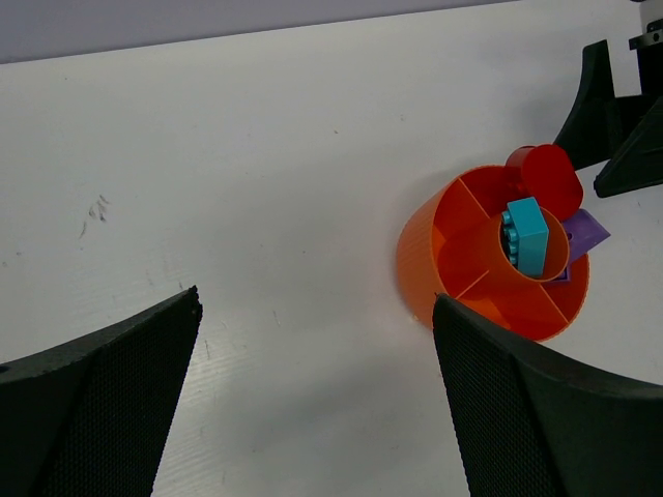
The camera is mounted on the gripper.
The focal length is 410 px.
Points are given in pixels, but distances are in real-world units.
The estimated distance from point (227, 82) to point (611, 246) is 18.4in.
Point (368, 472) lies at roughly 13.4in from the camera.
In this photo, of point (227, 82) and point (641, 144), the more distant one is point (227, 82).
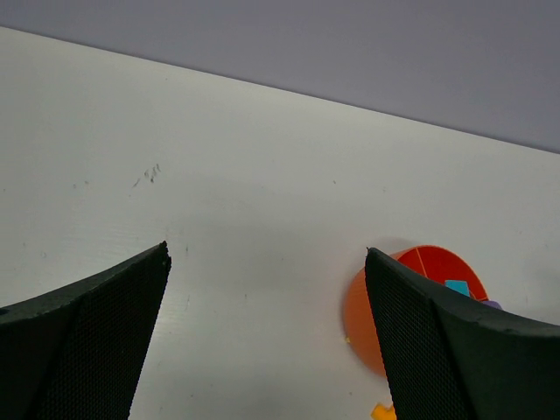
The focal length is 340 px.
The estimated distance from point (447, 333) to the bowl near (359, 315) is 11.8in.
The bowl near (359, 315) lies at roughly 14.2in from the camera.
In this photo, of point (469, 180) and point (171, 94), the more distant one is point (469, 180).
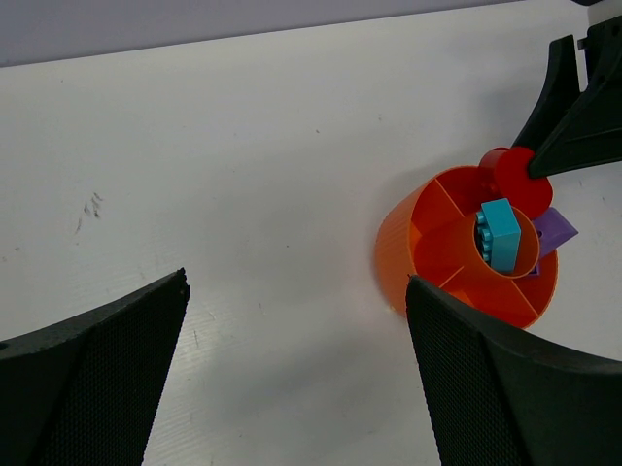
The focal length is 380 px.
The estimated distance from the bowl near (394, 244) to point (260, 309) is 5.4in.
The bowl near (394, 244) lies at roughly 12.9in from the camera.
In this photo, of point (443, 193) and point (506, 339), the more distant one is point (443, 193).
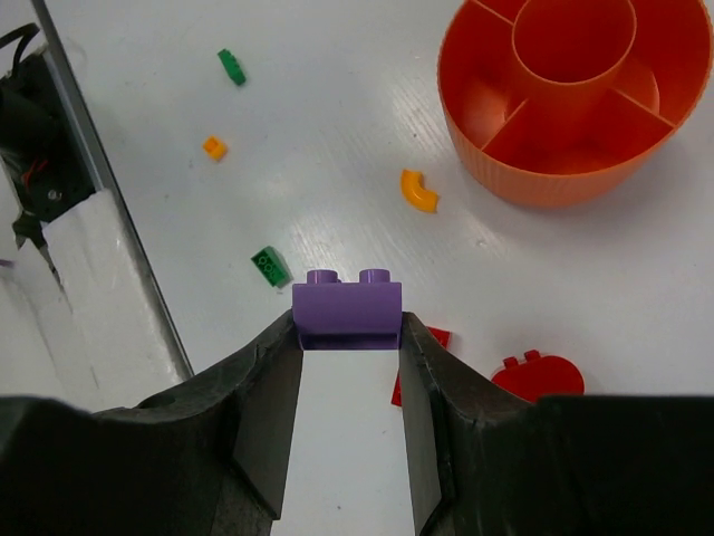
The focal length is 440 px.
The estimated distance from point (244, 238) to point (377, 478) is 9.3in.
The purple brick near (347, 312) lies at roughly 4.9in from the camera.
In this photo, of point (244, 238) and point (575, 307), the more distant one is point (244, 238).
